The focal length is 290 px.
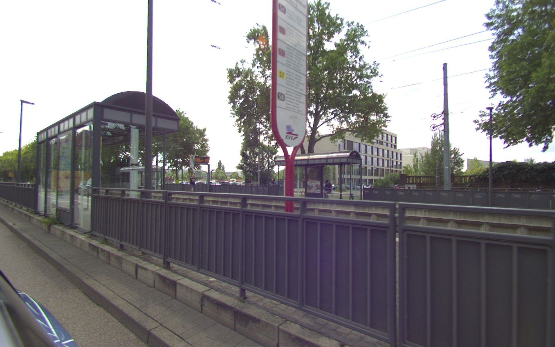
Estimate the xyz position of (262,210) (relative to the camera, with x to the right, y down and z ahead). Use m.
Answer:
(-0.66, 2.20, 17.19)

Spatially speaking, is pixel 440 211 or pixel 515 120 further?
pixel 515 120

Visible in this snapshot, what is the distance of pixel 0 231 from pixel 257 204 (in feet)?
37.8

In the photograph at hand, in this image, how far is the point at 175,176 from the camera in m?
49.4

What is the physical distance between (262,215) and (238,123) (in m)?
22.2

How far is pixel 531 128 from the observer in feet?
63.9

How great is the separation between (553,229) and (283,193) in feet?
49.8

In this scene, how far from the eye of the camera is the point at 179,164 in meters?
49.3

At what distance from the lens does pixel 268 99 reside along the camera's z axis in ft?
8.32

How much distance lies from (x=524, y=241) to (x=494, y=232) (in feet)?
3.21

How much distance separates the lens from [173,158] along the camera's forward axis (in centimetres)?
5087

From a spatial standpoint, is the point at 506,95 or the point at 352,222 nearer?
the point at 352,222

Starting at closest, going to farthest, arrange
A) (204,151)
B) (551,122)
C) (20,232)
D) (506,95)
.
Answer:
(20,232), (551,122), (506,95), (204,151)

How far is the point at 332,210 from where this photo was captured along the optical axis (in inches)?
551

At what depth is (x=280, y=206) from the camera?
16279 mm

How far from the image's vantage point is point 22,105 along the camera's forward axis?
43.3 ft

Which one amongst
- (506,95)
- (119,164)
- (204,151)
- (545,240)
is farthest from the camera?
(119,164)

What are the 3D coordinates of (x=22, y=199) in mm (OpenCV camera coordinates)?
(-9305, 954, 10694)

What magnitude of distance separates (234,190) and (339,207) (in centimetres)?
1335

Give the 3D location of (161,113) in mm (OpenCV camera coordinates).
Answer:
(-2546, -1312, 6560)

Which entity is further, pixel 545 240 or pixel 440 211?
pixel 440 211

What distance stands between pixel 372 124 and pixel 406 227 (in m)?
22.9

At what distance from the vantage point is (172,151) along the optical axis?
148 feet
